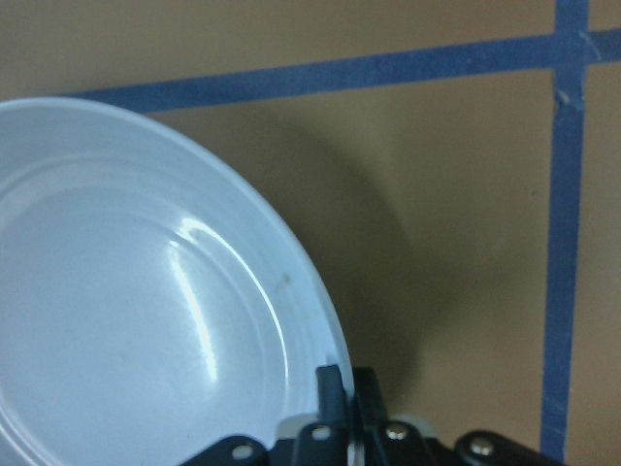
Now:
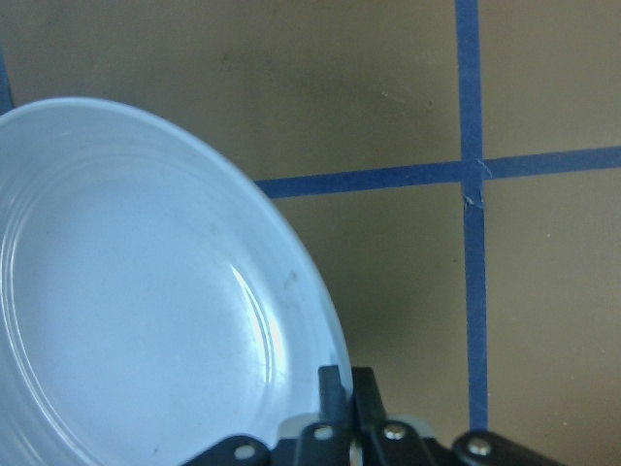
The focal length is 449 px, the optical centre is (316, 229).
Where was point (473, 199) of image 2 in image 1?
[569, 95]
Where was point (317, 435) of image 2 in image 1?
on the gripper
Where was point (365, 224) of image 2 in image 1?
[402, 137]
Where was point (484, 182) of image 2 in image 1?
[588, 67]
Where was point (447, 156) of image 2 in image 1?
[533, 27]
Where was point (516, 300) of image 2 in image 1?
out of view
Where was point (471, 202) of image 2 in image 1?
[565, 100]
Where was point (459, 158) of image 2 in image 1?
[551, 30]
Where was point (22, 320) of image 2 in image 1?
out of view
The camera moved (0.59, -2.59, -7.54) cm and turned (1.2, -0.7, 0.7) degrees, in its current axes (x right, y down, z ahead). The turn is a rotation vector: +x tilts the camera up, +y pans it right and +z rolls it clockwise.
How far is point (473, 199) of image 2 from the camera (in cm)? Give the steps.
In image 1: (569, 95)
Lens distortion: small
With the camera's turn undone = (569, 95) rotated by (-1.2, 0.7, -0.7) degrees = (573, 101)
Shift in x = 573 - 473 = 100 px
Pixels from centre = 573 - 316 = 257 px
Depth = (focal length * move right - pixels from centre * move ahead) / shift = (449 * 0.59 - 257 * (-7.54)) / 100 = (264.91 - (-1937.78)) / 100 = 2202.69 / 100 = 22.0 cm
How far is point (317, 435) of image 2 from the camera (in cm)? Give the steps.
In image 1: it moves with the camera, so can't triangulate
Estimated depth: about 11.2 cm
